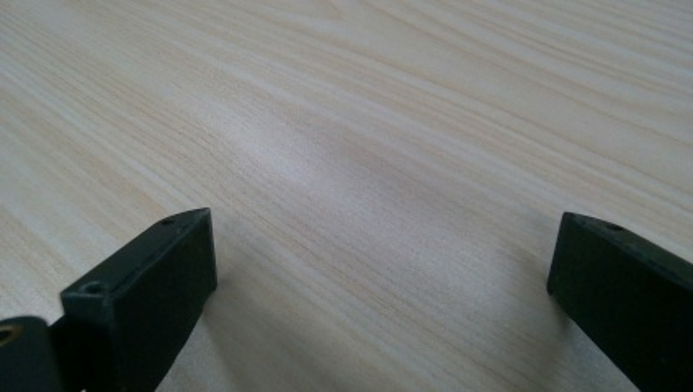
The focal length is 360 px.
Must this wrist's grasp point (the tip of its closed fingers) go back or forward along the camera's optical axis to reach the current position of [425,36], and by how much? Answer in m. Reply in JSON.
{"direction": "forward", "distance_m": 0.031}

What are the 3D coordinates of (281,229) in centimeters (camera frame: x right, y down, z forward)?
(-1.9, 1.0, 10.5)

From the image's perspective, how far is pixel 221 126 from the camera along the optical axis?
0.12 metres

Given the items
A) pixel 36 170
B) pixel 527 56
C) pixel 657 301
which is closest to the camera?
pixel 657 301

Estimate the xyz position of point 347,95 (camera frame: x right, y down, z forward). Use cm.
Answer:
(0.0, -3.6, 12.9)

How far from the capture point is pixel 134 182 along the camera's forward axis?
11.2 centimetres

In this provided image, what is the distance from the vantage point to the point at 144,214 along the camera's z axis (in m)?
0.11

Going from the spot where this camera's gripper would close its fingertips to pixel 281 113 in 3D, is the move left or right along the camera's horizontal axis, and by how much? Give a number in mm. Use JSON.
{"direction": "left", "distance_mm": 31}

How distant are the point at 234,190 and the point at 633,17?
0.18 meters

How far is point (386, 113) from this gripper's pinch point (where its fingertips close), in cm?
3.8

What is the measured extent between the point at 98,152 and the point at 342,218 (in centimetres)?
8.4

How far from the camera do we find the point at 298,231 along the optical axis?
0.10 m

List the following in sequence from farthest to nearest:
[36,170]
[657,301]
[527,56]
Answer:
[527,56], [36,170], [657,301]

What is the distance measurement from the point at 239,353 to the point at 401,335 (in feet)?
0.14

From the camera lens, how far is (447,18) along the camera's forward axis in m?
0.15

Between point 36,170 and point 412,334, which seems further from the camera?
point 36,170

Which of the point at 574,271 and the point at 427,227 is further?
the point at 427,227

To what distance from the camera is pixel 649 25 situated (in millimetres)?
147

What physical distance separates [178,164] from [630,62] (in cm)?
17.1

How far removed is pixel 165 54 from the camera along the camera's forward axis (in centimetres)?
13.9

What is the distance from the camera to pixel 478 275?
0.10m

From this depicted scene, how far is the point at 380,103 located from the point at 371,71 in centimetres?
1.6

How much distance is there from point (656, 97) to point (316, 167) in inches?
4.98

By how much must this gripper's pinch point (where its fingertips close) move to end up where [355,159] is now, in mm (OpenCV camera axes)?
(-6, -18, 4)

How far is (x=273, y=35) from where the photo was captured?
5.66 inches

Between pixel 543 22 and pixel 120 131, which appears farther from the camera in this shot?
pixel 543 22

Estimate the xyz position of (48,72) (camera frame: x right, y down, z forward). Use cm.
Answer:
(-11.3, -4.7, 13.4)
